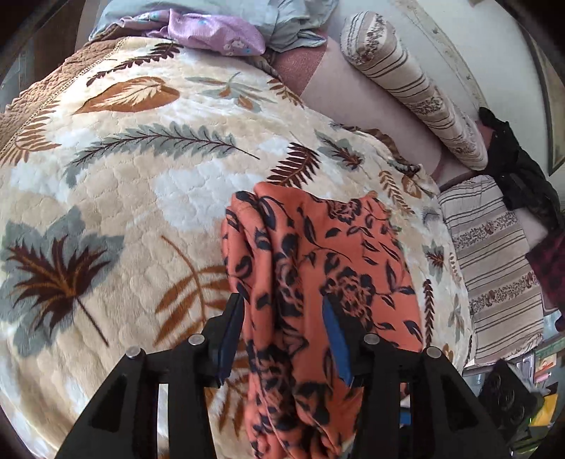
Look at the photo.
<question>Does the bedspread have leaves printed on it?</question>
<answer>Yes, it does.</answer>
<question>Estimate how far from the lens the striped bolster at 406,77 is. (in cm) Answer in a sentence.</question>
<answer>Its depth is about 35.9 cm.</answer>
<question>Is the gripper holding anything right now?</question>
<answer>Nothing, its fingers look open.</answer>
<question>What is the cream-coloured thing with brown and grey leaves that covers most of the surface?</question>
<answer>It is a quilted bedspread or blanket.</answer>
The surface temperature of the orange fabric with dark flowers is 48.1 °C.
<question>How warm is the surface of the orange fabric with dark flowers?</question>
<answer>48.1 °C</answer>
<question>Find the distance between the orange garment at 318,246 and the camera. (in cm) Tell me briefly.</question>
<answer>About 20.2 cm.</answer>
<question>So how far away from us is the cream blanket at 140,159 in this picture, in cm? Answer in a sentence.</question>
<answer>It's about 18.5 cm away.</answer>
